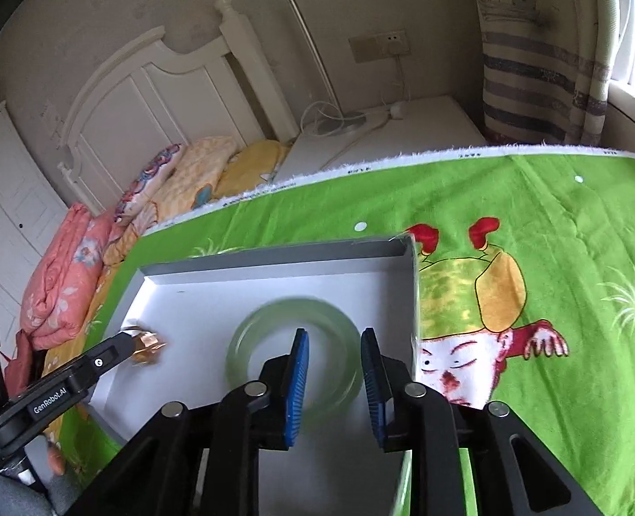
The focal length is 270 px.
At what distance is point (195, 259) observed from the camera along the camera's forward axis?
23.2cm

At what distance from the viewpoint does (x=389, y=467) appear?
10.1 cm

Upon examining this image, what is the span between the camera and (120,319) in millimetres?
240

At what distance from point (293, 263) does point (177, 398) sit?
0.141 metres

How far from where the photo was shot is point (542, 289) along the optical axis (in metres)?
0.126

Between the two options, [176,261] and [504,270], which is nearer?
[504,270]

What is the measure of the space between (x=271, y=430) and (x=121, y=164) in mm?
1513

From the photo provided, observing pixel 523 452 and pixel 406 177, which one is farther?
pixel 406 177

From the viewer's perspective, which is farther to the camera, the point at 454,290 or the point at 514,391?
the point at 454,290

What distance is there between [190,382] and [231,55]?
936mm

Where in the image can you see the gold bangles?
(147, 343)

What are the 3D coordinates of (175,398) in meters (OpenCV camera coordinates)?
(-0.112, 0.107, 0.173)

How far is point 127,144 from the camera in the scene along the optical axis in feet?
3.217

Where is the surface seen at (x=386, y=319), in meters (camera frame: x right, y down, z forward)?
(0.040, 0.037, 0.156)

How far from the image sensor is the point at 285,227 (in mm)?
259

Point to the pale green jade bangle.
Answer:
[260, 328]

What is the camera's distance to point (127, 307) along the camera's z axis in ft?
0.820

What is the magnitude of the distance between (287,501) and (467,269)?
0.583ft

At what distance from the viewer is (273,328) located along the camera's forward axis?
183 mm
